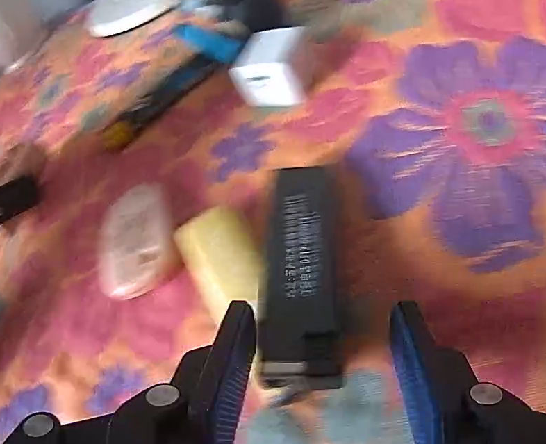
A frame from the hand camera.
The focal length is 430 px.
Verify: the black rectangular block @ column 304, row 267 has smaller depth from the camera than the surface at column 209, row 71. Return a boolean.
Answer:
True
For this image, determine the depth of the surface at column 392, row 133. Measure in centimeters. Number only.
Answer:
16.4
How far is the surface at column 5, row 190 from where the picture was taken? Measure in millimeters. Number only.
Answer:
196
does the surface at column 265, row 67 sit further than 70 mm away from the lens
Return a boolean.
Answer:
True
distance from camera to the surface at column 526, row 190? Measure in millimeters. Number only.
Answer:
129
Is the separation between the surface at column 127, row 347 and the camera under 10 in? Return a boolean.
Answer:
True
